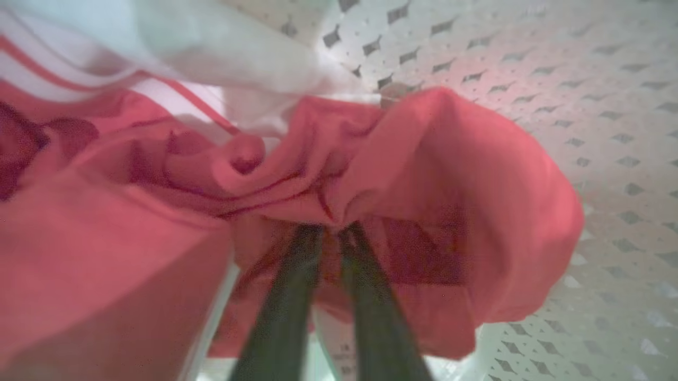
Q: Estimate depth: the spot at (617, 247). Measure in m.
A: Depth: 0.096 m.
Q: I want to know how far the spot at (544, 314) is from the camera. Measure in m.
A: Estimated at 0.125 m.
Q: What's the depth of the spot at (185, 179) in this frame? Measure in m.
A: The spot at (185, 179) sits about 0.094 m away.
Q: Tell me the distance from the viewpoint to the spot at (197, 175). Measure in m.
A: Somewhere near 0.093 m.
Q: From the camera, how far is the spot at (191, 183)? Measure in m.
A: 0.095 m from the camera.
